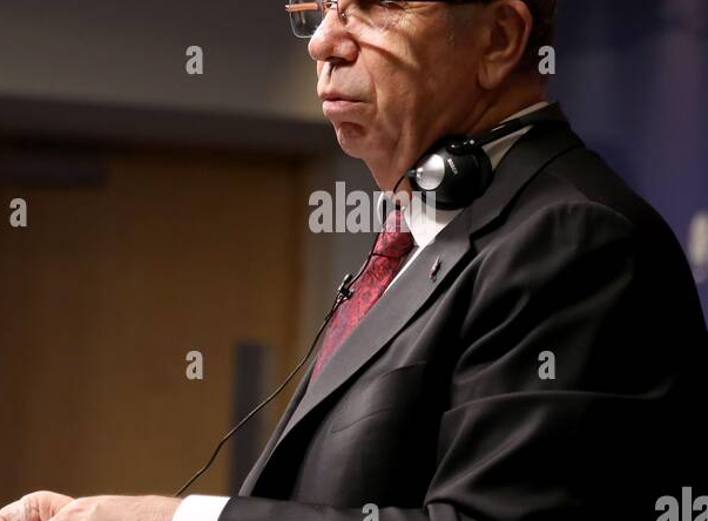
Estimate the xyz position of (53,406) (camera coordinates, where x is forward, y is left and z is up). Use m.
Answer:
(11.53, 0.89, -0.43)

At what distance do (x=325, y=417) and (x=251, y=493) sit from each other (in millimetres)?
108

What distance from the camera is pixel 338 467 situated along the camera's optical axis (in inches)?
133

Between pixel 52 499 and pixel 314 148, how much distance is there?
28.1ft

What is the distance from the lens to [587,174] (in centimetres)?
357

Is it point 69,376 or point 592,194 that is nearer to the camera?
point 592,194

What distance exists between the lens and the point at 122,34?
1115 centimetres

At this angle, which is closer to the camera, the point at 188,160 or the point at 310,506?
the point at 310,506

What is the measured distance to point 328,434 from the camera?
11.4ft

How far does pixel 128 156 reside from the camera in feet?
38.9

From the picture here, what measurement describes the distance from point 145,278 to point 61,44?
0.96m

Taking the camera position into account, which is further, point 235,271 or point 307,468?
point 235,271

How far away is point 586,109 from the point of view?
10092 mm

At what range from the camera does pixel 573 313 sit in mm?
3251

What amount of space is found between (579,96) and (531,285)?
22.8 feet

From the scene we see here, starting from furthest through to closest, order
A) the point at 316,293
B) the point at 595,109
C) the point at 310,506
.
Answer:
1. the point at 316,293
2. the point at 595,109
3. the point at 310,506

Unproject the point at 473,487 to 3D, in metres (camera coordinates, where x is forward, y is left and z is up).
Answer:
(3.06, -0.09, -0.18)

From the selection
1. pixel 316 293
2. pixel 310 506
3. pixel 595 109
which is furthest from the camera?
pixel 316 293

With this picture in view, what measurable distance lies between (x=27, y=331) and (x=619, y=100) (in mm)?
2478

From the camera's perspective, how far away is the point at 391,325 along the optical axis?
11.5 ft

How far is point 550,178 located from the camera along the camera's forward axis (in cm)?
358

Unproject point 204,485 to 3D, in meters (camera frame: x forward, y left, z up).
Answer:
(11.44, 0.44, -0.66)

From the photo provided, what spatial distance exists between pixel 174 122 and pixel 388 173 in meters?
7.62
